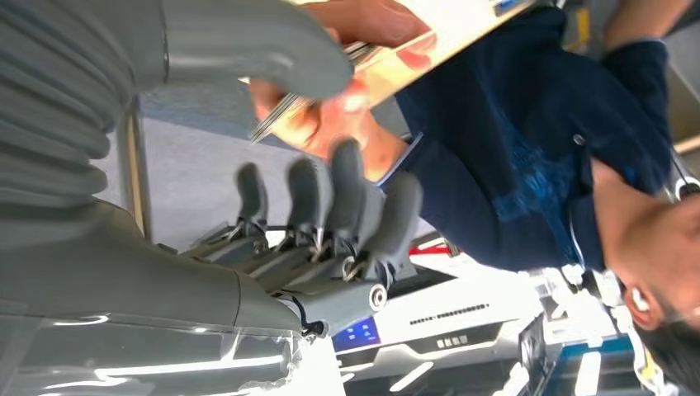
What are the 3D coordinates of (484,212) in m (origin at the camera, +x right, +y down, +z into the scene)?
(0.198, 0.014, 0.517)

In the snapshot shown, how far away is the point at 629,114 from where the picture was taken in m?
0.558

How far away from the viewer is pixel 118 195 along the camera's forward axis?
2.639 ft

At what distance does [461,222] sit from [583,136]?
242mm

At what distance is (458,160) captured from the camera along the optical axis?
0.522 meters

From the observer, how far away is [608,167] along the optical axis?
545 millimetres

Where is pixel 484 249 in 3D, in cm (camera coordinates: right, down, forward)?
(20.0, 6.9, 52.5)

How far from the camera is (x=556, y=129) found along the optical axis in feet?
1.799

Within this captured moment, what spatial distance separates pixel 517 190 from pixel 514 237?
67 millimetres

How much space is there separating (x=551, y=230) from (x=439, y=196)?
0.558 ft

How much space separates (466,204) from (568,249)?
0.159m

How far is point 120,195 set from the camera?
801 millimetres

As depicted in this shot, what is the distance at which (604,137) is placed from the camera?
552mm

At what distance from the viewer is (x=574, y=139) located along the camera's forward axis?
0.545 metres

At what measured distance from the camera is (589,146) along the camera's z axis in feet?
1.796

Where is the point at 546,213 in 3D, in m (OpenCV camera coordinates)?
(0.289, 0.015, 0.515)
